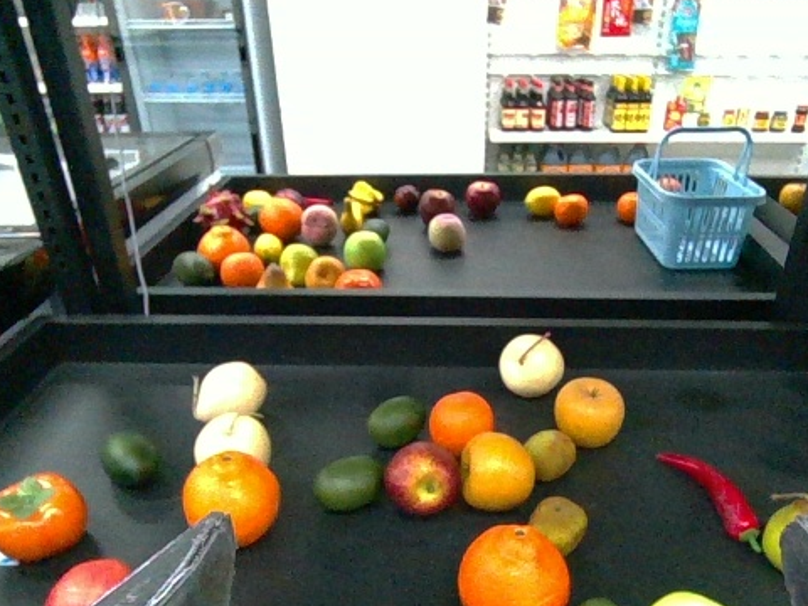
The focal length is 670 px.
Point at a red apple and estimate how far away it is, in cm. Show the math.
Pixel: (423, 478)
Opposite edges: (384, 478), (460, 478)
Size in pixels = 460 - 384 = 76 px
Physical size ≈ 8.2 cm
Distance = focal length × physical size / size in pixels = 670 × 8.2 / 76 = 72.3 cm
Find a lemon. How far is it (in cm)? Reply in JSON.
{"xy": [542, 201], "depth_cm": 172.5}
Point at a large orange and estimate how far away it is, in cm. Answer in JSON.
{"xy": [512, 578], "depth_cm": 56.9}
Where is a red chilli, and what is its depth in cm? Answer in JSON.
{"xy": [716, 495], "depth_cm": 74.8}
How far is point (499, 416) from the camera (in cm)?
92.3
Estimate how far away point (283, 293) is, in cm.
115.2
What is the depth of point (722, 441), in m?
0.863
